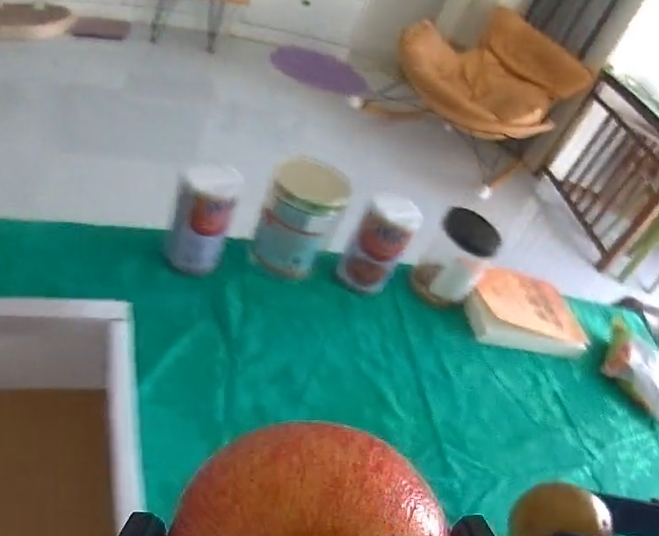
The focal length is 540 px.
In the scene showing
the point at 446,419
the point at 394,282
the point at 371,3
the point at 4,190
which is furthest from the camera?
the point at 371,3

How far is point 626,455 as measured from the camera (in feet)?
2.222

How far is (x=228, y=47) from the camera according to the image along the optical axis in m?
2.501

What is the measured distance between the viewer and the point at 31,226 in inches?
22.83

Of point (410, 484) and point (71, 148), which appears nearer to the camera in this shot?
point (410, 484)

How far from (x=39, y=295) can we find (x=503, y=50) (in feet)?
7.999

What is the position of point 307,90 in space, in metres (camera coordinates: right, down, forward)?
(-0.094, -0.819, 2.392)

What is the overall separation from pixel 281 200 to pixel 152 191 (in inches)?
42.54

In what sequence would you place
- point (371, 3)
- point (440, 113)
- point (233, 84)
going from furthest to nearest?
point (371, 3) > point (233, 84) > point (440, 113)

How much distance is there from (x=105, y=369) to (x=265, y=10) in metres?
2.539

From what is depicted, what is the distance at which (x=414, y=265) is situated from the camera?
2.498 feet

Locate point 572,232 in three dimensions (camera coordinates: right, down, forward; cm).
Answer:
(113.8, -20.9, 238.9)

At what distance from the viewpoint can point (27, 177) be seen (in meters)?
1.436

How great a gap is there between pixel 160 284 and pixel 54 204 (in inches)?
40.05

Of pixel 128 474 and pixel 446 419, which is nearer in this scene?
pixel 128 474

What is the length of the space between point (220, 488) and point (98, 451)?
1.279 feet

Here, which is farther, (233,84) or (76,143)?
(233,84)

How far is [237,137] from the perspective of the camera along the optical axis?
6.274 feet

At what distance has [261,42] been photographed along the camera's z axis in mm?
2675

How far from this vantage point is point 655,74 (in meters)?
2.403

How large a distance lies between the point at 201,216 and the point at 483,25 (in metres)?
2.560

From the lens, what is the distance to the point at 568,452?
0.635m

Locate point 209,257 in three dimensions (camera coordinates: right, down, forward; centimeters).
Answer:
(-13.4, -1.4, 60.3)
